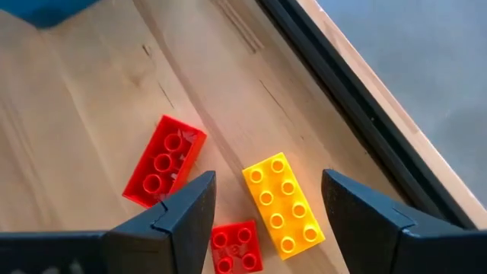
Seen from the wrist camera, the red block at (x=161, y=172) is offset from the fingertips by 7 centimetres to the left.
The lateral offset of the blue bin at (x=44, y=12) from the gripper fingertips is 19 centimetres to the left.
The up/down move of the end effector in its own frame that lines it up with the blue bin is 8 centimetres up.
